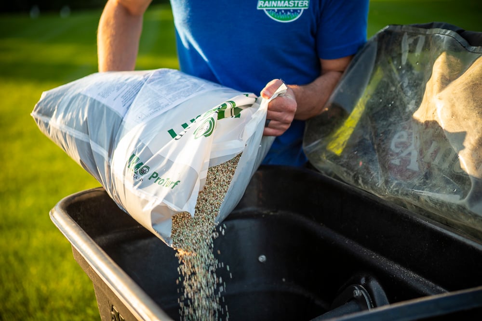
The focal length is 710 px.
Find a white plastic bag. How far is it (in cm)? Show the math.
Position in the image: (155, 138)
Endpoints: (32, 115), (265, 153)
Span in the image = √((265 - 32)² + (153 - 115)²) = 236 px
Real span ≈ 46.0 cm
Depth = focal length · real span / span in the image = 710 · 46.0 / 236 = 138.4 cm
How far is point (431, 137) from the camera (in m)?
1.366
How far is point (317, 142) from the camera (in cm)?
161.7
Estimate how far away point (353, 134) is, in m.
1.544
